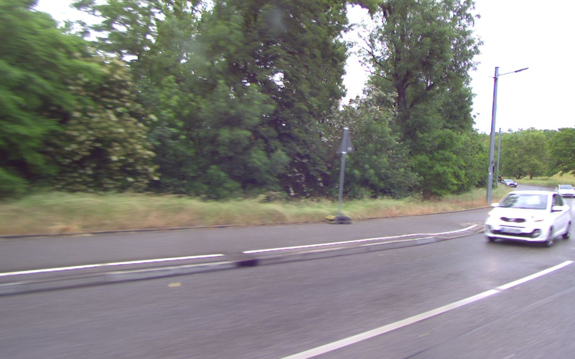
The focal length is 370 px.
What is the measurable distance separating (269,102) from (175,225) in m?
8.05

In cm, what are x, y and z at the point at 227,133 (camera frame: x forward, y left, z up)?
(1366, 219, 159)

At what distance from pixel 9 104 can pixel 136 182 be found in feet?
14.2

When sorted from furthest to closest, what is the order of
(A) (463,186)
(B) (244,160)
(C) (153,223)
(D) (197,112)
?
(A) (463,186)
(B) (244,160)
(D) (197,112)
(C) (153,223)

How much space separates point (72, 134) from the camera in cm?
1117

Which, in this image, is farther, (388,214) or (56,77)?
(388,214)

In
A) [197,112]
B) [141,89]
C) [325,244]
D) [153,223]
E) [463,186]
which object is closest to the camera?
[325,244]

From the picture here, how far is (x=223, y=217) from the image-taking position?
10151mm

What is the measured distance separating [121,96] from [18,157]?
3545 millimetres

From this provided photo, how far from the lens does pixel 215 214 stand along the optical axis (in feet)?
33.1

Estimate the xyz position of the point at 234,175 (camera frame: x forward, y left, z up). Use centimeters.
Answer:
(1570, 221, 14)

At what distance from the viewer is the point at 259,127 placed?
15045 millimetres

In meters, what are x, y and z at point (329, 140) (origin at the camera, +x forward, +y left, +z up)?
(18.67, -2.09, 1.87)

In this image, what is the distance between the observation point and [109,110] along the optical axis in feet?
40.6

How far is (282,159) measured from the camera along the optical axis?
1480cm

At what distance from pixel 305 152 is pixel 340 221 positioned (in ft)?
23.9

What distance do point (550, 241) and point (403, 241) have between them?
4.38 m

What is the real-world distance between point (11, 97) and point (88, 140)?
2432 millimetres

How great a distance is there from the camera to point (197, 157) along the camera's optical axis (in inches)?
592

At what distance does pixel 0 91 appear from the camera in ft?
27.7

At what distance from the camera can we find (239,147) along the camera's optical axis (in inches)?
595

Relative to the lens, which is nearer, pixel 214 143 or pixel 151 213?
pixel 151 213

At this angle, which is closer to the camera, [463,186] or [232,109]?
[232,109]
